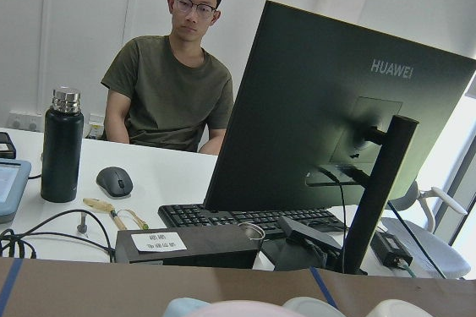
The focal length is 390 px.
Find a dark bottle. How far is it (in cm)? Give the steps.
Location: (63, 126)
Edges: (58, 202), (66, 87)
Size in pixels = √((66 − 58)² + (202 − 87)²) = 115 px
Real size ≈ 23.1 cm
Depth = focal length × real size / size in pixels = 390 × 23.1 / 115 = 78.3 cm
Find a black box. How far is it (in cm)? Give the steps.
Location: (214, 246)
Edges: (117, 241), (258, 247)
Size in pixels = √((258 − 117)² + (247 − 241)²) = 141 px
Real size ≈ 23.8 cm
Depth = focal length × real size / size in pixels = 390 × 23.8 / 141 = 65.8 cm
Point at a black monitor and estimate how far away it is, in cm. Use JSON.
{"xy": [326, 79], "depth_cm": 57.8}
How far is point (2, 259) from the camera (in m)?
0.47
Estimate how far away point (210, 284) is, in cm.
50.5
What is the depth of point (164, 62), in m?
1.48
